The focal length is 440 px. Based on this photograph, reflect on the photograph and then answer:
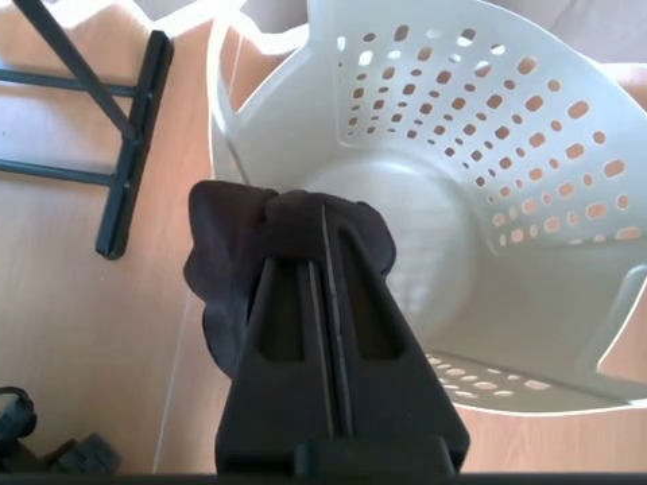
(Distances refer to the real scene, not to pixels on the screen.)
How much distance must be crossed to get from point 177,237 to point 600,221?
0.573 m

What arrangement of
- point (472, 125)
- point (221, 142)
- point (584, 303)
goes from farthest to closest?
point (472, 125) → point (584, 303) → point (221, 142)

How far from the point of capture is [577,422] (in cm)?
69.1

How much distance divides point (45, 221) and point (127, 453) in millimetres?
398

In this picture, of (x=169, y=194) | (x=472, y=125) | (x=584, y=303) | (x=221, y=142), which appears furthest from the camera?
(x=169, y=194)

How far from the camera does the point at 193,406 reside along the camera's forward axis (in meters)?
0.653

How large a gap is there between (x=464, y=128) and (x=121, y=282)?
0.565m

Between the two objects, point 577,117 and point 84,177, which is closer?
point 577,117

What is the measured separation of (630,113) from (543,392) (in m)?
0.280

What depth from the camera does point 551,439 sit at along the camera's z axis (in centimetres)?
69.0

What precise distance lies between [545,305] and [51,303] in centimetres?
70.7

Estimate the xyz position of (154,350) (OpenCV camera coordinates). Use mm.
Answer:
(-264, 170, 663)

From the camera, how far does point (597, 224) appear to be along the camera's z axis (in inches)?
19.65

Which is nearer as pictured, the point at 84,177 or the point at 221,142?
the point at 221,142

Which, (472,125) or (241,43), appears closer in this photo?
(472,125)

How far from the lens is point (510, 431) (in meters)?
0.691

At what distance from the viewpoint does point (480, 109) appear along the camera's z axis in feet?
1.891

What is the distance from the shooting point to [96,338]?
0.659 meters

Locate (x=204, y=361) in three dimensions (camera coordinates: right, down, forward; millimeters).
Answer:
(-185, 186, 666)

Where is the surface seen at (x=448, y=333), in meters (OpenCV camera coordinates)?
(0.184, 0.135, 0.667)

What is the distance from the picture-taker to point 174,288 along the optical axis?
2.245 feet

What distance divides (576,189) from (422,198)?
0.236 meters

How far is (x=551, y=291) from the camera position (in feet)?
1.757
